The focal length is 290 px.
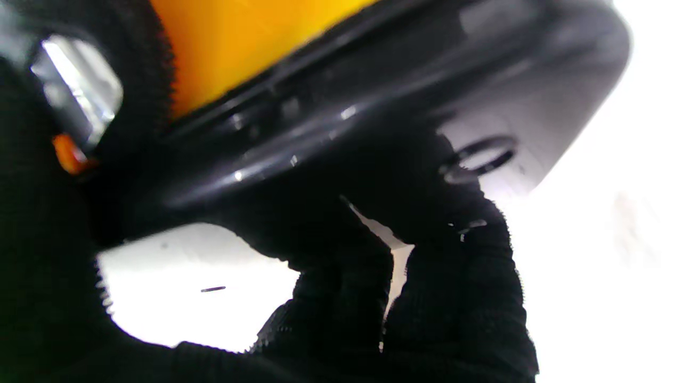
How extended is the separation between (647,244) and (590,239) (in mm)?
49

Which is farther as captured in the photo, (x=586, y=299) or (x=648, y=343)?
(x=586, y=299)

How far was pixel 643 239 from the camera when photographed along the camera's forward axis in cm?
13.9

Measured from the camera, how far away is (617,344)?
5.73 inches

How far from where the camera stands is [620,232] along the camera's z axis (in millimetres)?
156

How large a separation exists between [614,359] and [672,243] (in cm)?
6.7

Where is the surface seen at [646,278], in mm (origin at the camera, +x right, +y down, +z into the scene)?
(145, 39, 134)

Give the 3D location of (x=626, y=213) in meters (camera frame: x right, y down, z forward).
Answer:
(0.156, 0.009, 0.155)

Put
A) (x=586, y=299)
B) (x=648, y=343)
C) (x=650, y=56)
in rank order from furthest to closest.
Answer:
(x=586, y=299) → (x=650, y=56) → (x=648, y=343)

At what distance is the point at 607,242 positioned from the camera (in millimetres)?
167

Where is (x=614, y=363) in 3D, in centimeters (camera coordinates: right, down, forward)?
(14.2, 8.6, 14.6)

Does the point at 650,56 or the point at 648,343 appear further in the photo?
the point at 650,56

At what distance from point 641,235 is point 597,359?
0.074 metres

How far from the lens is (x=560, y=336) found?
19.9 cm

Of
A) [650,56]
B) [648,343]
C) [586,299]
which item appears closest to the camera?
[648,343]

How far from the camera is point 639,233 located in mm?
143

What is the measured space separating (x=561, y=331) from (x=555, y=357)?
20 mm

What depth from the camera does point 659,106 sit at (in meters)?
0.142

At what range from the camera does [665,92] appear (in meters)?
0.139

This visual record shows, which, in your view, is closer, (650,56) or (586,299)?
(650,56)

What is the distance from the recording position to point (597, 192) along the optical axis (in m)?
0.182

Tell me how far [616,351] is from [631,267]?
44 mm

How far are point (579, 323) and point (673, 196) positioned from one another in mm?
97
